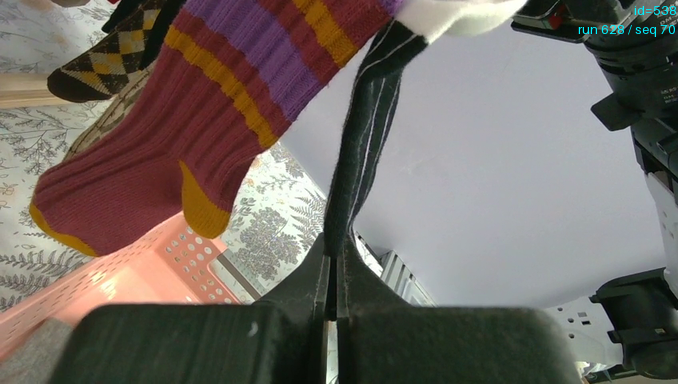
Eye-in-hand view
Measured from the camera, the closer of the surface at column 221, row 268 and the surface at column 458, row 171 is the surface at column 221, row 268.
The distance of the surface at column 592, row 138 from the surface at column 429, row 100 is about 28.4 cm.
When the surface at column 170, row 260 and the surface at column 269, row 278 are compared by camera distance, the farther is the surface at column 269, row 278.
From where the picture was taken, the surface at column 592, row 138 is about 58.2 cm away.
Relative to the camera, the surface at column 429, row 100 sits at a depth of 64.4 cm.
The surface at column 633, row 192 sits 59.7 cm from the camera.
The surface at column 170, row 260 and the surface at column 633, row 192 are 74.6 cm apart.
